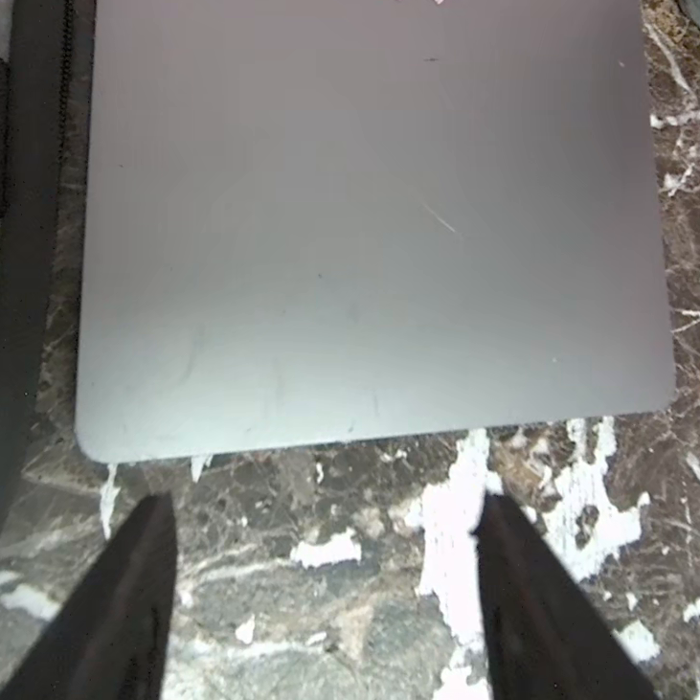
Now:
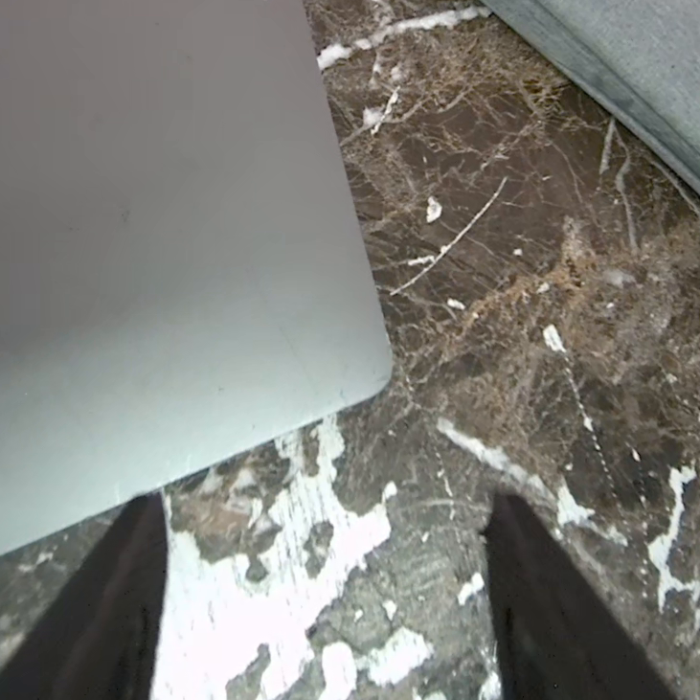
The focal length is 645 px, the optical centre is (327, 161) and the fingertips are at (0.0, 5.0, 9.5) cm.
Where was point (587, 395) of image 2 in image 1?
out of view
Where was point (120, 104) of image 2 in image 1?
[515, 119]
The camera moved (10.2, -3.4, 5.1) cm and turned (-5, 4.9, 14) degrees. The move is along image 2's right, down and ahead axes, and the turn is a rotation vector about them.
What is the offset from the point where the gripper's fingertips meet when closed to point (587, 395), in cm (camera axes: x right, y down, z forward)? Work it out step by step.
Match in image 1: out of view, so can't triangulate
Depth by eye ≈ 25.0 cm
Right of the camera ≈ 10.1 cm
Down from the camera ≈ 8.5 cm
Offset = (right, down, depth) - fingertips = (10.1, 8.5, 25.0) - (0.0, 5.0, 9.5) = (10.1, 3.5, 15.5) cm
Is that point where the fingertips would close? no
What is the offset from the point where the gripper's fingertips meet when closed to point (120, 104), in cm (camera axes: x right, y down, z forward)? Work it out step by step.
Match in image 1: (515, 119)
Lens distortion: small
With the camera's turn undone = (515, 119) rotated by (5, -4.9, -14) degrees = (437, 27)
Disparity in x = 437 - 120 = 317 px
Pixels from centre = 437 - 327 = 110 px
Depth = (focal length · move right - pixels from centre · move ahead) / disparity = (645 · 10.2 - 110 · 5.1) / 317 = (6579 - 561) / 317 = 6018 / 317 = 19.0 cm
Right of the camera = (x - centre x) · depth / focal length = (120 - 327) · 19.0 / 645 = -6.1 cm
Down from the camera = (y - centre y) · depth / focal length = (104 - 161) · 19.0 / 645 = -1.7 cm
Offset = (right, down, depth) - fingertips = (-6.1, -1.7, 19.0) - (0.0, 5.0, 9.5) = (-6.1, -6.7, 9.5) cm
Is that point where the fingertips would close? no
